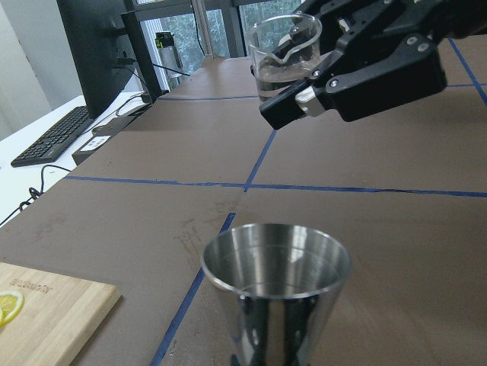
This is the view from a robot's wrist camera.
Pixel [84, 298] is 1.7 cm above the table.
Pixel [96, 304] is 1.7 cm above the table.
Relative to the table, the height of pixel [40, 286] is 1.7 cm.
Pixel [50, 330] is 1.7 cm above the table.
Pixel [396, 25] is 27.2 cm above the table.
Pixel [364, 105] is 23.8 cm above the table.
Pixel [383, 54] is 25.8 cm above the table.
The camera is 31.9 cm above the table.
